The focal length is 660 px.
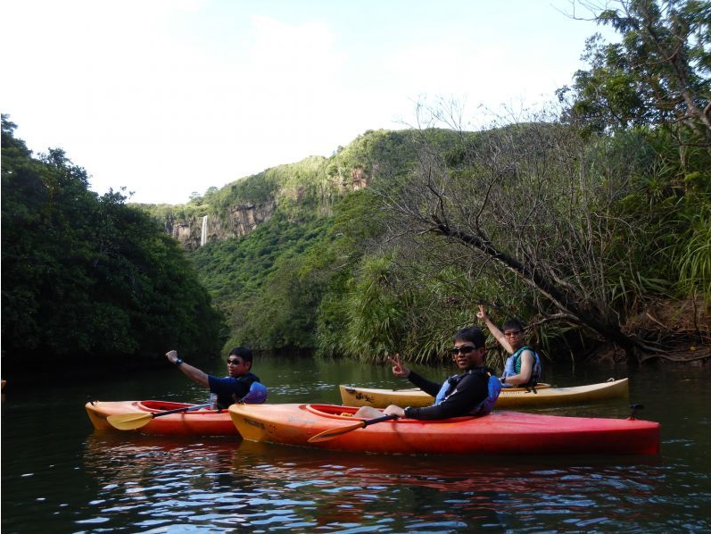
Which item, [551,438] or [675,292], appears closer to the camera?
[551,438]

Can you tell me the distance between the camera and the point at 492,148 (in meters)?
12.2

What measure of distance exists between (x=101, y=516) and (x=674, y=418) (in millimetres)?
5405

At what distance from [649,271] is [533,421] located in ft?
26.7

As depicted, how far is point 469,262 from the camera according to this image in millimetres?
10936

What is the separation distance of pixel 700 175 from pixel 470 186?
3.99 m

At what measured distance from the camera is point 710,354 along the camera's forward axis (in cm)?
1117

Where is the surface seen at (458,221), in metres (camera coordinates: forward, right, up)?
(11.36, 1.77, 0.79)

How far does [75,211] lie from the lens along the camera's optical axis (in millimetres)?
18974

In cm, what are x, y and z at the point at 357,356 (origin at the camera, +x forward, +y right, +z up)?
(2225, 6, -303)

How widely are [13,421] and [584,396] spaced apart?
7495mm

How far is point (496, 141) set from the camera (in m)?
12.2

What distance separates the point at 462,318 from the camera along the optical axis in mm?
13803

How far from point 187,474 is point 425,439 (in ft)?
6.26

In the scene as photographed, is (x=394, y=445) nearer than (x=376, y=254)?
Yes

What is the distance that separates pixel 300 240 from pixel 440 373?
1694 inches

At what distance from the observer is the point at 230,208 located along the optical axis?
7670 cm

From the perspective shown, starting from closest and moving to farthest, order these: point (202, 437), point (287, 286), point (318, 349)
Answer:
point (202, 437) < point (318, 349) < point (287, 286)

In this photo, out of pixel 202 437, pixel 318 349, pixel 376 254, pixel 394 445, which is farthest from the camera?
pixel 318 349

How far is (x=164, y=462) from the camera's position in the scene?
5.75 metres

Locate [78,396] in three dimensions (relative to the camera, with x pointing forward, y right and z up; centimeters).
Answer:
(1243, -521, -243)

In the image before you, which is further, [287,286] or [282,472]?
[287,286]

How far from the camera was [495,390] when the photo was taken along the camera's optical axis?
543 centimetres
